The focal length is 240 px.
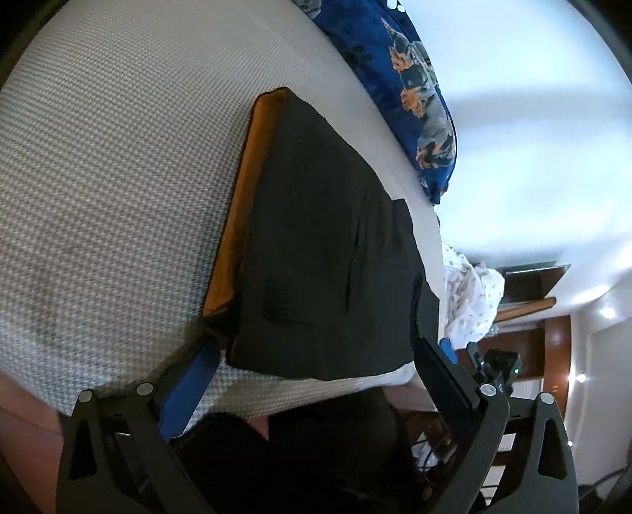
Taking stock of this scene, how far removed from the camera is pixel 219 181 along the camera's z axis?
0.424 feet

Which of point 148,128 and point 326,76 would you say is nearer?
point 148,128

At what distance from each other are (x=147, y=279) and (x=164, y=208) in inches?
1.40

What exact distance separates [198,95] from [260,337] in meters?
0.15

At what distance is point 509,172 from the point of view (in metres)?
0.66

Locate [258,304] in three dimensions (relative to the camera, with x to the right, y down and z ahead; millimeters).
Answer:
(-28, 18, 115)

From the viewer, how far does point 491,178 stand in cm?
72.4

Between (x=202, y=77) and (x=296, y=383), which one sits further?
(x=296, y=383)

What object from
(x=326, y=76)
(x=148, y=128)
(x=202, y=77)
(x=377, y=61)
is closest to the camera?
(x=148, y=128)

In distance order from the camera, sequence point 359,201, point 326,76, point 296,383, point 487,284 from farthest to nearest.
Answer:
point 487,284 → point 326,76 → point 359,201 → point 296,383

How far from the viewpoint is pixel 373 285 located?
233 millimetres

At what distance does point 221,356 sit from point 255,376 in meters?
0.03

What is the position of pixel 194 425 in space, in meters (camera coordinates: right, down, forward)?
(-0.066, 0.086, 0.099)

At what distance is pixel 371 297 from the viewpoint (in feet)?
0.75

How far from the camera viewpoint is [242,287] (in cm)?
10.9

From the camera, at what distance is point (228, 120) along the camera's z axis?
0.437 feet

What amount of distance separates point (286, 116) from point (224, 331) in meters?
0.13

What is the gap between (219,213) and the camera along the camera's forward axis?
12.8 centimetres

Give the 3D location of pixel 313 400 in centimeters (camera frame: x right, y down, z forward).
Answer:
(-0.2, 11.4, 18.5)

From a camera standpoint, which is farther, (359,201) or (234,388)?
(359,201)

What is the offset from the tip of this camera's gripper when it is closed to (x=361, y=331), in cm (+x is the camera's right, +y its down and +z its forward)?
(4.0, 2.3, 7.6)

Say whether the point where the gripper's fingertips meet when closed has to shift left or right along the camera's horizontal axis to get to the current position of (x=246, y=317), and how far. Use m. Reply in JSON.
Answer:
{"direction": "left", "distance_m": 0.032}

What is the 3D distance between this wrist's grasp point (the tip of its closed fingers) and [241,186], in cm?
9.3

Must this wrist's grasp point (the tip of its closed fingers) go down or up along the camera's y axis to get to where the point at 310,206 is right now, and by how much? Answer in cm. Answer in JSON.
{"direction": "up", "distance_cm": 7.3}

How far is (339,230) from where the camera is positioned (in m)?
0.18

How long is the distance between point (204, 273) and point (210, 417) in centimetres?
8.2

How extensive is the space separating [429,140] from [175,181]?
0.58 m
